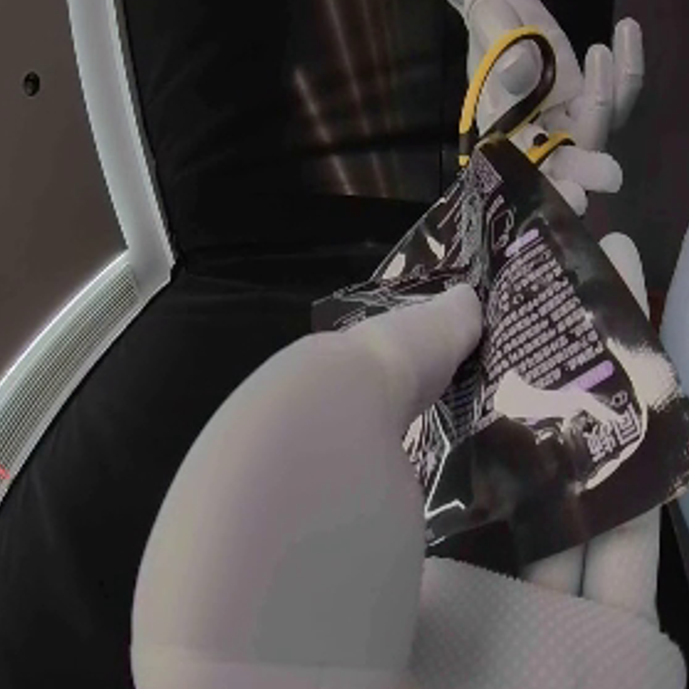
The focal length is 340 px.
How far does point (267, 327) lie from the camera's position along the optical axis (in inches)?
45.04

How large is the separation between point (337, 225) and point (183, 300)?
2.320 feet

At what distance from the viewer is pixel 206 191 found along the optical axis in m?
1.384

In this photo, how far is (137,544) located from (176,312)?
2.692 feet

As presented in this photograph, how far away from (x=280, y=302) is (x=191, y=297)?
46.4 cm

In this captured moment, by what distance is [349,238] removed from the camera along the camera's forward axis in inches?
50.83

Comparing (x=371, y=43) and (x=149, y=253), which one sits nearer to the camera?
(x=371, y=43)

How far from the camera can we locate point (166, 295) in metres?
1.456

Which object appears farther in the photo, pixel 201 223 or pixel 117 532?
pixel 201 223

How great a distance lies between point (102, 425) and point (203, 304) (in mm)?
544

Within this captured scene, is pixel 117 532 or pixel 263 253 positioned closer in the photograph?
pixel 117 532

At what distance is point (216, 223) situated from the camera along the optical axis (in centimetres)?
145.5

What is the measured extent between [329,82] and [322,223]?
42.8cm

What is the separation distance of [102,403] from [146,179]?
2.377ft

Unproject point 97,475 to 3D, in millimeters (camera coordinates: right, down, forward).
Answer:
(-805, 303, 886)

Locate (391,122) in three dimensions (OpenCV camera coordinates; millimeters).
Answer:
(142, -608, 1047)

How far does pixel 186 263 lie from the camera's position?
5.143 feet

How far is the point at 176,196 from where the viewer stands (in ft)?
4.697

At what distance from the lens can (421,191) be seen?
1.121m

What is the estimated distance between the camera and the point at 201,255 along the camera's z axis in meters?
1.569

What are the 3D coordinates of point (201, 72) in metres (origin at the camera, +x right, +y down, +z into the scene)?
(-0.568, -0.841, 1.103)
